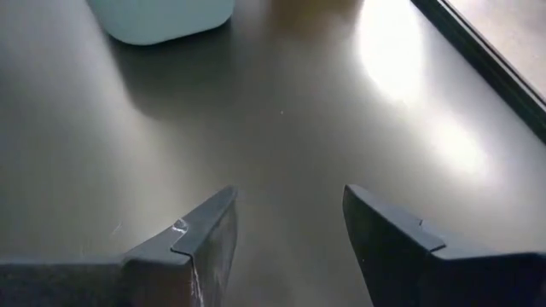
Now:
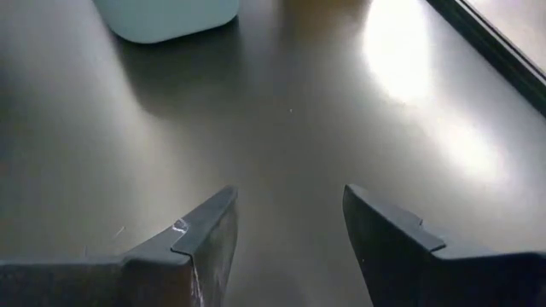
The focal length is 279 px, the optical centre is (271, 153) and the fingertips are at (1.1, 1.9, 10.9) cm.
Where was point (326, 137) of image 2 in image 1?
[320, 138]
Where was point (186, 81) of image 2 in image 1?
[180, 82]
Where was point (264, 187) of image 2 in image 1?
[258, 186]
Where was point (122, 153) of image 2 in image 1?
[116, 153]
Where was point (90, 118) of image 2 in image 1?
[84, 119]
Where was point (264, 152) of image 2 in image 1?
[258, 152]
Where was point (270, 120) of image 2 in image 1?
[263, 121]
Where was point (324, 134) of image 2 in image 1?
[318, 135]
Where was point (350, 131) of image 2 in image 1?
[344, 133]
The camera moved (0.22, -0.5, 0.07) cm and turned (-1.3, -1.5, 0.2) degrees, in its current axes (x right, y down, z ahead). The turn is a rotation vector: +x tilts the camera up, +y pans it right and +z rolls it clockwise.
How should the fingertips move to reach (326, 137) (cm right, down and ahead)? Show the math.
Same point in image 1: (320, 138)
Lens distortion: small
With the camera's turn undone = (320, 138) rotated by (1.3, 1.5, -0.2) degrees = (328, 131)
Shift in y = 131 - 137 = -6 px, too small to triangulate
Depth by eye ≈ 29.0 cm
Right of the camera = (x - centre x) × depth / focal length = (326 - 271) × 29.0 / 279 = 5.7 cm
Down from the camera = (y - centre y) × depth / focal length = (137 - 153) × 29.0 / 279 = -1.7 cm
From the fingertips = (right, down, depth) - fingertips = (5.7, -1.7, 29.0) - (1.1, 1.9, 10.9) = (4.6, -3.6, 18.1) cm
If I closed now, would that point be between the fingertips? no
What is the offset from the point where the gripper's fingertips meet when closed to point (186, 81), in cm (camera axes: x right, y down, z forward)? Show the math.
Same point in image 1: (180, 82)
Lens distortion: small
With the camera's turn undone = (180, 82) rotated by (1.3, 1.5, -0.2) degrees = (187, 76)
Shift in y = 76 - 81 = -5 px, too small to triangulate
Depth by eye ≈ 30.1 cm
Right of the camera ≈ -9.3 cm
Down from the camera ≈ -7.9 cm
From the fingertips = (right, down, depth) - fingertips = (-9.3, -7.9, 30.1) - (1.1, 1.9, 10.9) = (-10.4, -9.8, 19.2) cm
If I closed now, would that point be between the fingertips? no
